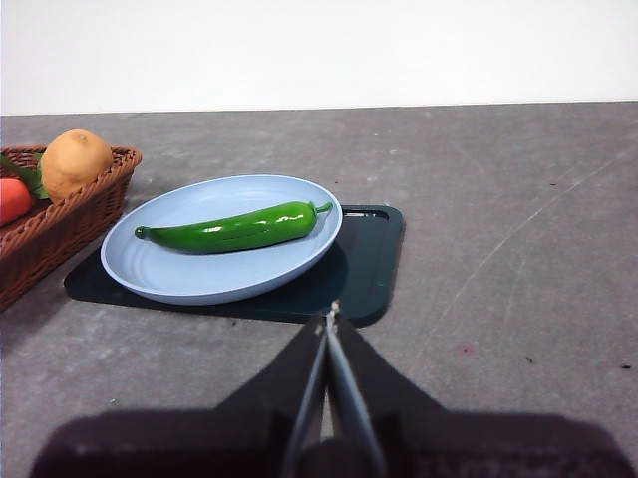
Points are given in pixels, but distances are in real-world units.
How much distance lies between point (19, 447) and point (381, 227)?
0.30 meters

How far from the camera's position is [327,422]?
0.24 m

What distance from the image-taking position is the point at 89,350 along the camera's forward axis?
312mm

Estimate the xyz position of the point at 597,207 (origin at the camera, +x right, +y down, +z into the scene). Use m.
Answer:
(0.246, -0.027, 0.411)

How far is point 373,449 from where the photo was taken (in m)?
0.07

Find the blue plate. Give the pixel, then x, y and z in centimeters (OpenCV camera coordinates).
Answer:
(200, 282), at (-10.0, 3.5, 35.5)

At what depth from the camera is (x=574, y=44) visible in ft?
2.07

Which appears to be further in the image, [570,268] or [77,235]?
[77,235]

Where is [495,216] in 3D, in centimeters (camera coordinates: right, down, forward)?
(15.6, -1.9, 41.5)

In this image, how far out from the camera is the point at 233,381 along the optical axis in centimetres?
27.7

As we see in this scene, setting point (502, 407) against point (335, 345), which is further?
point (502, 407)

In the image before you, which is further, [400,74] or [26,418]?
[400,74]

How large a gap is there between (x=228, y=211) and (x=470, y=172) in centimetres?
26.4

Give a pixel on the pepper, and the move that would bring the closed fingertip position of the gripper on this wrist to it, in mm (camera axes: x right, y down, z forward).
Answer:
[236,227], offset (-76, -38, 250)

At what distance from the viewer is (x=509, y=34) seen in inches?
25.11

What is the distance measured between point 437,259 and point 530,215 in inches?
4.34

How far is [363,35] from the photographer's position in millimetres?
672

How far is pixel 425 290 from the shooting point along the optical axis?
1.101ft

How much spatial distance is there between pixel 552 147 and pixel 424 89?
0.24 metres
